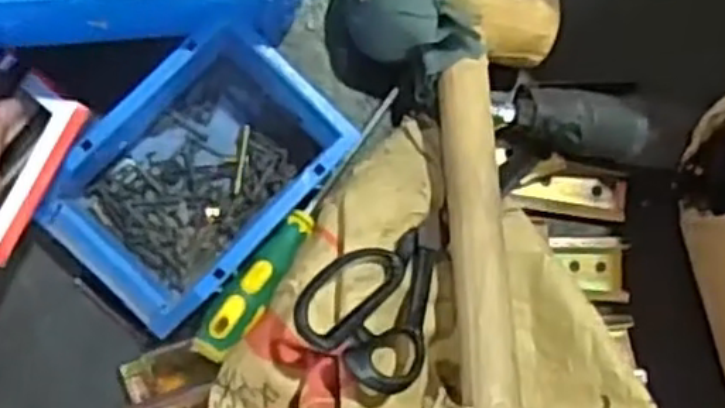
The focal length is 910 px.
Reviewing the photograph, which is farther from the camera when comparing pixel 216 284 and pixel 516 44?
pixel 516 44

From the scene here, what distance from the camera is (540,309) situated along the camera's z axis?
1.906 ft

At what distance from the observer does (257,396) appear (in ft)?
1.82

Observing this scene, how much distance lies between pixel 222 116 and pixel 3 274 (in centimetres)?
18.3

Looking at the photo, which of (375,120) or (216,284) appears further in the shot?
(375,120)

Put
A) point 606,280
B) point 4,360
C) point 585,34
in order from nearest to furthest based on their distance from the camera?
point 4,360 → point 606,280 → point 585,34

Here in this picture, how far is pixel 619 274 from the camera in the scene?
0.67 meters

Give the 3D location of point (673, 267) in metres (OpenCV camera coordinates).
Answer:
(0.226, 0.046, 0.678)

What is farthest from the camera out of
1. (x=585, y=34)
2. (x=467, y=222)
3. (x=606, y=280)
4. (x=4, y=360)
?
(x=585, y=34)

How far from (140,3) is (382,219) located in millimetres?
203

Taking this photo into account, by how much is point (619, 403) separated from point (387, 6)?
281mm

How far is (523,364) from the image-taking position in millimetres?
581

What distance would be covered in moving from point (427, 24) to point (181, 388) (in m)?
0.29

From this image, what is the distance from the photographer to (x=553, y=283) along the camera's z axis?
1.899ft

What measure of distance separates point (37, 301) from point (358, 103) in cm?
26.2

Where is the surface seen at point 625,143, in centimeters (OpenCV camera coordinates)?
(17.7, -4.1, 62.3)

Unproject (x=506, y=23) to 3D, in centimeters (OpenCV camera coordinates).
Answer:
(9.6, -12.1, 61.4)

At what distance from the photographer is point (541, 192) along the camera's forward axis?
670 millimetres

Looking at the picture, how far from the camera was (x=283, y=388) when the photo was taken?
55.0 centimetres

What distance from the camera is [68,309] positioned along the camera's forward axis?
0.61m

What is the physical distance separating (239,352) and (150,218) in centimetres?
11.8

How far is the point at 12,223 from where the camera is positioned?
0.51 meters
